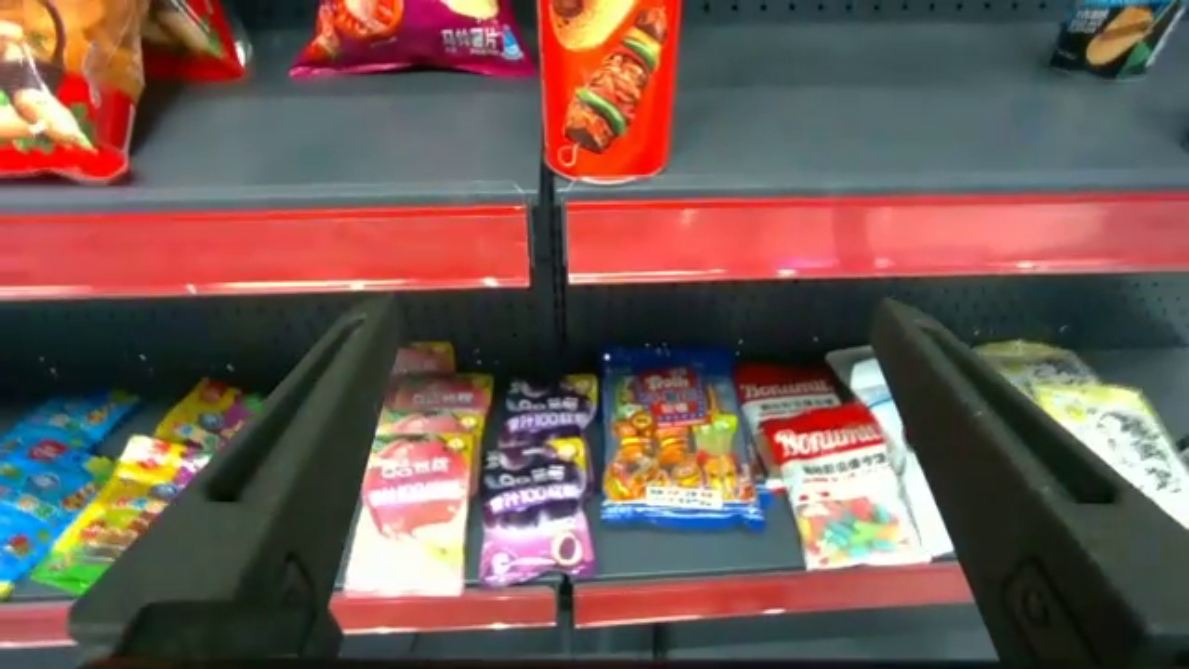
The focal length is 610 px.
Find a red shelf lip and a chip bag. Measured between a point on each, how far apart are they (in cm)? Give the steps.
Red shelf lip: pixel (1063, 233), depth ≈ 30.3 cm
Chip bag: pixel (378, 36), depth ≈ 40.5 cm
Gap across the image ≈ 41.2 cm
Depth gap = 40.5 - 30.3 = 10.2 cm
Distance = √(gap across the image² + depth gap²) = √(41.2² + 10.2²) = 42.4 cm
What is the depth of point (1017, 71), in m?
0.440
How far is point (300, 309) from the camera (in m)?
0.690
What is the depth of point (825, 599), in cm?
59.7
